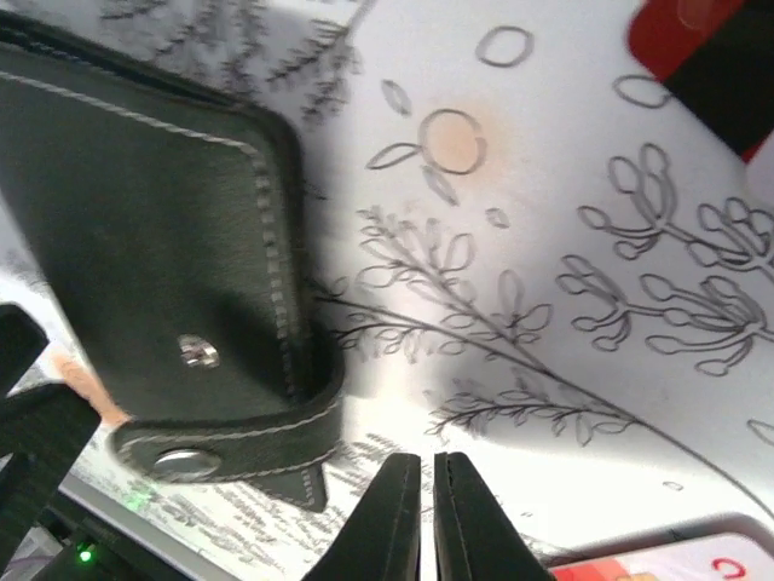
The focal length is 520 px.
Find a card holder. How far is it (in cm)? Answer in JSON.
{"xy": [145, 166], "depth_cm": 7.7}
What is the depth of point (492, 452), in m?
0.10
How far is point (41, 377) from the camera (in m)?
0.22
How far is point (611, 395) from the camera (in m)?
0.08
